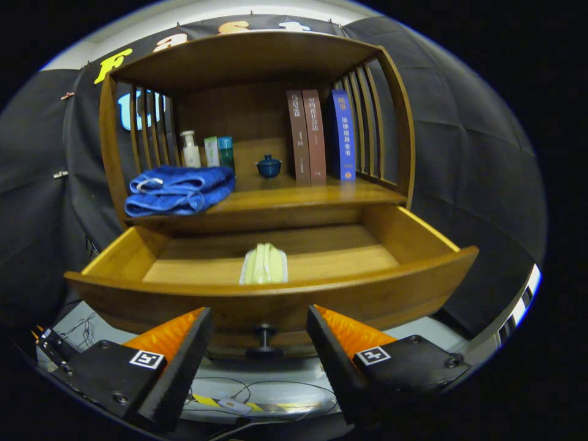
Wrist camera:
Say the depth of the countertop near x=304, y=195. A rough figure will do.
Answer:
36 centimeters
Camera distance of the dark drawer knob near x=264, y=340? A rough figure will do.
Answer:
15 centimeters
Are the camera and the open wooden drawer near x=206, y=269 separated by more than 60 centimeters?
Answer:
no
I wonder if the spot at x=363, y=95 is further away from the camera than the spot at x=198, y=176.
Answer:
yes
the depth at the spot at x=162, y=234? A rough figure will do.
Answer:
38 centimeters
The spot at x=426, y=231 or the spot at x=214, y=84, farther from camera?
Answer:
the spot at x=214, y=84
